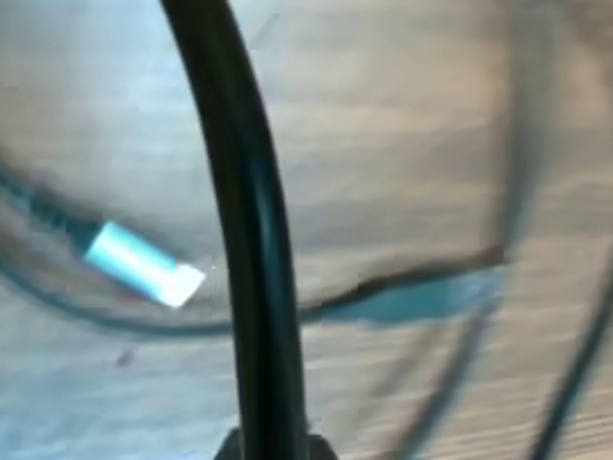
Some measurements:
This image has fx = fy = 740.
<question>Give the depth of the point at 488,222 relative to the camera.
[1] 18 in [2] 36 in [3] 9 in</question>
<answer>3</answer>
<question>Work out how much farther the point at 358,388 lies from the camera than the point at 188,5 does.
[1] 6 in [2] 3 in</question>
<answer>1</answer>
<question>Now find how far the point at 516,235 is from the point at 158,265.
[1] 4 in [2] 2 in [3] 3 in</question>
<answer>1</answer>
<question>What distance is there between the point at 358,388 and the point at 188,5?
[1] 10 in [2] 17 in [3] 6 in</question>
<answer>3</answer>
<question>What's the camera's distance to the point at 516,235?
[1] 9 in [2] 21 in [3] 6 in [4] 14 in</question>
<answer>1</answer>
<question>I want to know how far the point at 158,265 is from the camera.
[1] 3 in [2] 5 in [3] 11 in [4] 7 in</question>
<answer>4</answer>
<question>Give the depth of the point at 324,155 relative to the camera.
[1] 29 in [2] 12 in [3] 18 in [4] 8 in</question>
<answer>4</answer>
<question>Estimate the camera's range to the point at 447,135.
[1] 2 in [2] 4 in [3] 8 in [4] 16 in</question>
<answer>3</answer>
